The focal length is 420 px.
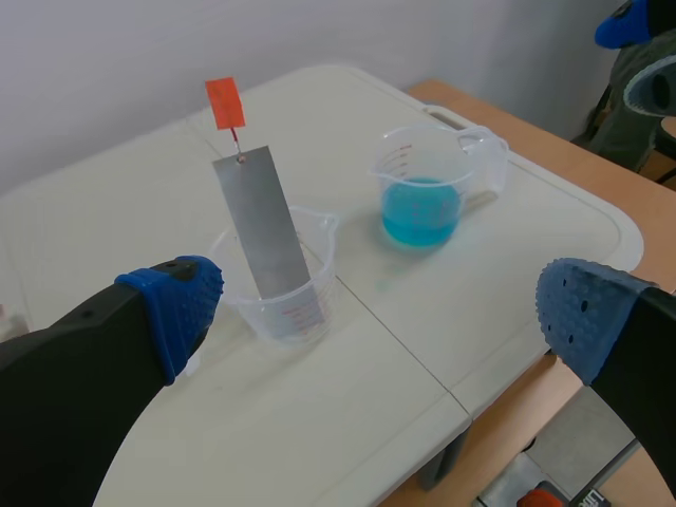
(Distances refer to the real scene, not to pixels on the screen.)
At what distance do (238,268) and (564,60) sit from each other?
159.5cm

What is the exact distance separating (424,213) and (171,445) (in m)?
0.276

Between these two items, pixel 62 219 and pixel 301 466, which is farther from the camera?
pixel 62 219

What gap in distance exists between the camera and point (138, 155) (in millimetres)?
544

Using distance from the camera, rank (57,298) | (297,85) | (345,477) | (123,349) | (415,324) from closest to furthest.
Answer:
(123,349)
(345,477)
(415,324)
(57,298)
(297,85)

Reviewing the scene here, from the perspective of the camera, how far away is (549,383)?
0.544 metres

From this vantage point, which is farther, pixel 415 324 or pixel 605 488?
pixel 605 488

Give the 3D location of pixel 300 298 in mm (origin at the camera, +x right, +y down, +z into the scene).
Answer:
(-29, 26, 290)

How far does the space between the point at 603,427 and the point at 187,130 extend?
1347 millimetres

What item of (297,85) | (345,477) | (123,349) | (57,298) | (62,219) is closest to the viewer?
(123,349)

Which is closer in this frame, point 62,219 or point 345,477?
point 345,477

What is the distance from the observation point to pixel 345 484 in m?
0.278

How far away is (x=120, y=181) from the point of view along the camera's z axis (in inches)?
20.13

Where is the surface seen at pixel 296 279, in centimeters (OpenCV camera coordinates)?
(-3.7, 1.5, 34.0)

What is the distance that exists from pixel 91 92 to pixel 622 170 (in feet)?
3.084

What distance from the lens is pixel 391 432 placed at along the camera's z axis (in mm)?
298

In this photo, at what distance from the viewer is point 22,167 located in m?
0.646

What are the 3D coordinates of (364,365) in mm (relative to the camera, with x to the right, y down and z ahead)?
(19, 83, 332)

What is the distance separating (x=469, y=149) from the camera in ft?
1.274

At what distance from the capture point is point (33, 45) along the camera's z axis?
1.867ft

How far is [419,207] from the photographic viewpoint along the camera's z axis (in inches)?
14.56

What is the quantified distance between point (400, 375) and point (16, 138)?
67.1 cm

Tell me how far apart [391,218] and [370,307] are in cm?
8.9
